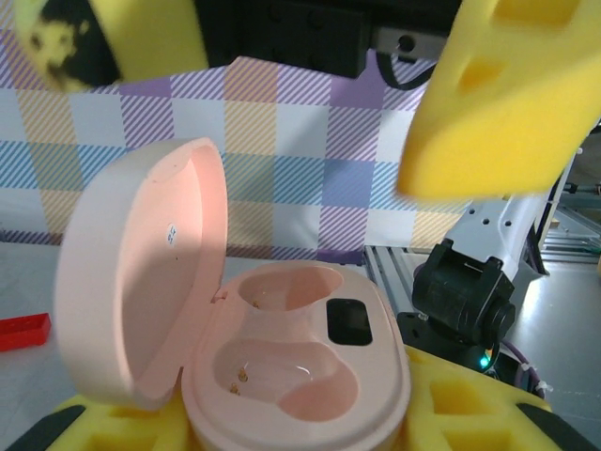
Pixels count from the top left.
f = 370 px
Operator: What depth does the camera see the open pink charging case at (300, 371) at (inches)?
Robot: roughly 2.5 inches
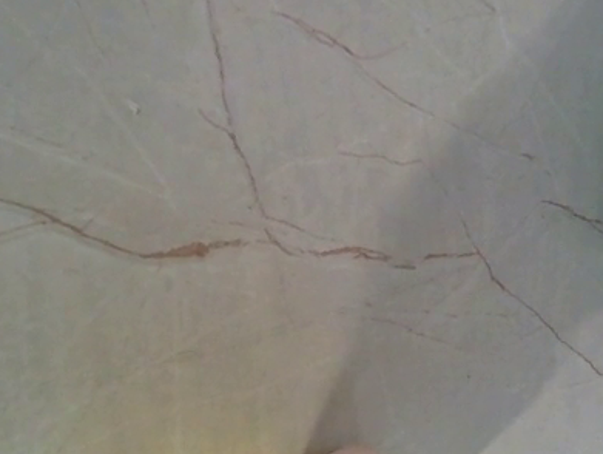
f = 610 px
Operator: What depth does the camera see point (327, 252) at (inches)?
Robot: roughly 3.4 inches
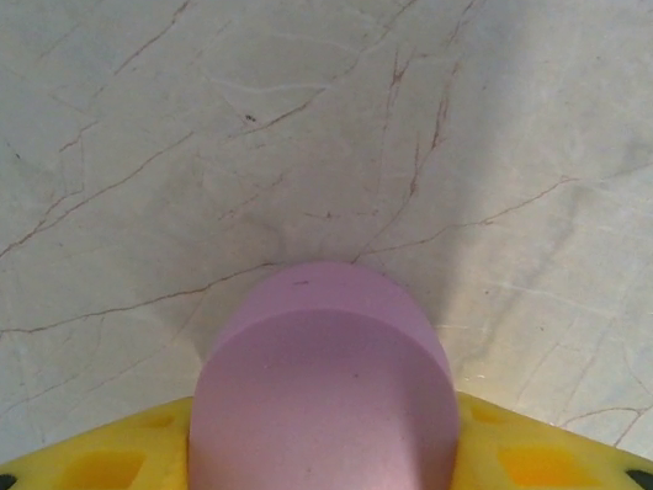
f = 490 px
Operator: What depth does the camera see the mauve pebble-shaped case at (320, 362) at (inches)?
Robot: roughly 2.5 inches
